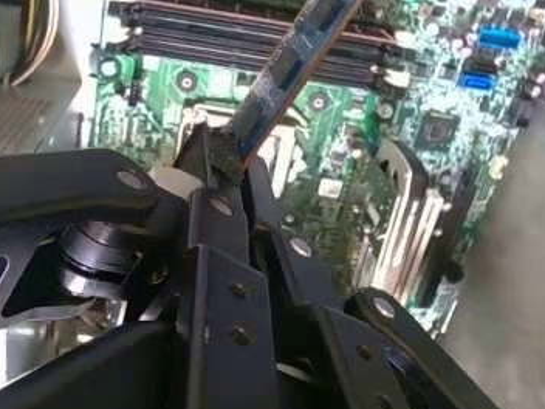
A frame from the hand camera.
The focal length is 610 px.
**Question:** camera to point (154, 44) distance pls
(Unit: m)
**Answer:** 0.321 metres

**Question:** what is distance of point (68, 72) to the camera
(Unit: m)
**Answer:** 0.337 metres

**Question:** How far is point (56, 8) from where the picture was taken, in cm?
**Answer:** 31.0 centimetres

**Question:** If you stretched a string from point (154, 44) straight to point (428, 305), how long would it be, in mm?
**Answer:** 245 millimetres

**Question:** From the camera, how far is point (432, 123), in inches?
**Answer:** 14.3 inches

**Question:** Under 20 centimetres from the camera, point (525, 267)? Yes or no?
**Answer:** No

